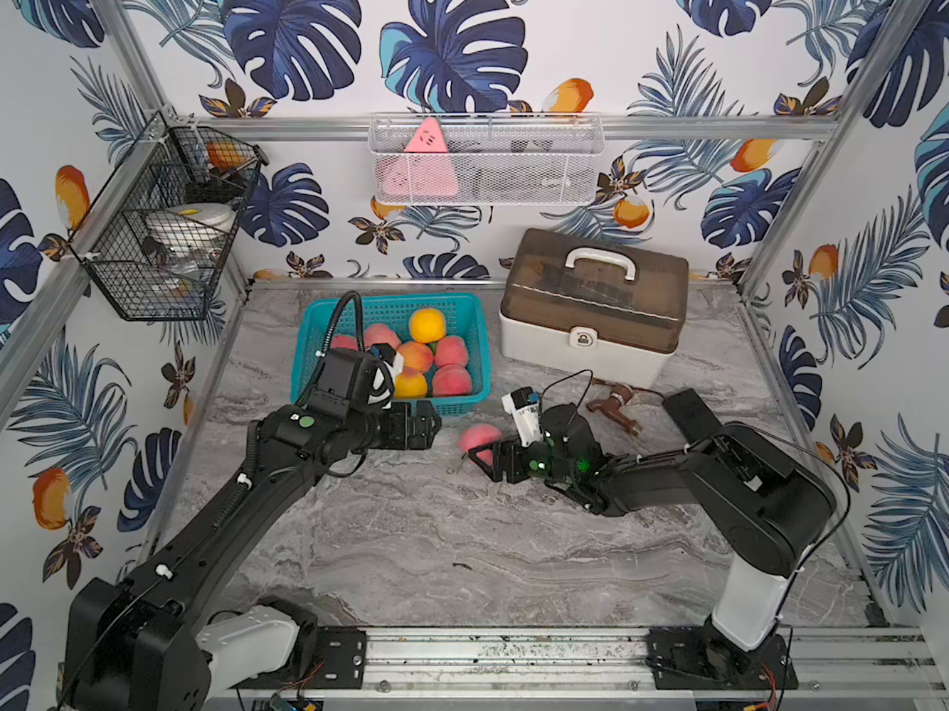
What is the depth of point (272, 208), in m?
1.122
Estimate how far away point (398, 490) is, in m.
0.926
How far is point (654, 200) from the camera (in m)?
1.098
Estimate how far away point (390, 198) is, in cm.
92.9
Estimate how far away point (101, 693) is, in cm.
41.2
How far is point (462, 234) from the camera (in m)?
1.183
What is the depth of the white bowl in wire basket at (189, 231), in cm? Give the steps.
Real size ≈ 11.6 cm
Edge pixels: (150, 231), (228, 231)
Apparent size = 228 − 150 = 78 px
Focal length ≈ 530 px
Depth = focal length × real size / apparent size = 530 × 11.6 / 78 = 78.8 cm
